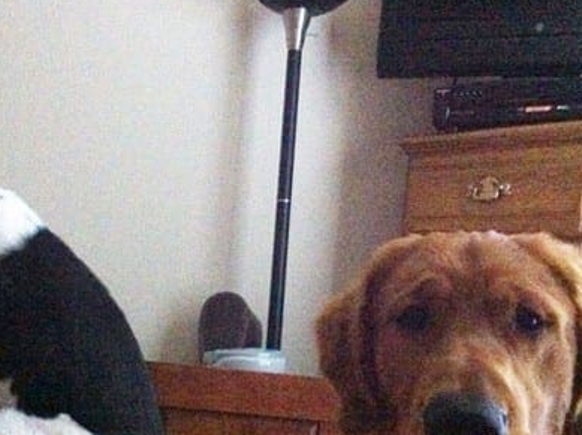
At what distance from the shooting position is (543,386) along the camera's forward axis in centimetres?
116

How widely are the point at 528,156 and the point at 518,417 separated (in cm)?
160

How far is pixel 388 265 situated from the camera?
1.31 metres

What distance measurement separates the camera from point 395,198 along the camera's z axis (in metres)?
3.20

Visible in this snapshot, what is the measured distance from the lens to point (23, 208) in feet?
6.98

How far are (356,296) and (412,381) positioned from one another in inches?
7.0

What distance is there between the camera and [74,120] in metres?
3.11

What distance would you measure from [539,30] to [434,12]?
0.99 ft

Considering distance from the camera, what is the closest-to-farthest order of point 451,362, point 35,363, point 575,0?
1. point 451,362
2. point 35,363
3. point 575,0

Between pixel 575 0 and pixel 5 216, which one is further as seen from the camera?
pixel 575 0

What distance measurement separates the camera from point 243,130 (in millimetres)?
3159

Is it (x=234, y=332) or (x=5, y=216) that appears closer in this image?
(x=5, y=216)

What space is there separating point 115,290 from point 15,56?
0.79 meters

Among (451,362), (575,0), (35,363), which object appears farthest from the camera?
(575,0)

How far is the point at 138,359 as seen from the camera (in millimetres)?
1989

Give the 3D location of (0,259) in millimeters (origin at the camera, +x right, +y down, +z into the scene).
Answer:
(-570, 82, 1985)

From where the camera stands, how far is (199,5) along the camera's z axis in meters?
3.19

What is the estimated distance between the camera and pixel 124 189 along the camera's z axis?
10.2ft

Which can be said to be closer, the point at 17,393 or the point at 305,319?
the point at 17,393

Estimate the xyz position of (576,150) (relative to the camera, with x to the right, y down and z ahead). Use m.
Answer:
(0.68, -0.16, 2.50)

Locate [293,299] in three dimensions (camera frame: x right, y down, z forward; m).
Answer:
(0.01, 0.25, 3.11)

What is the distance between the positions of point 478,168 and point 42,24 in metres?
1.41

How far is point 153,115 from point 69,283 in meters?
1.25
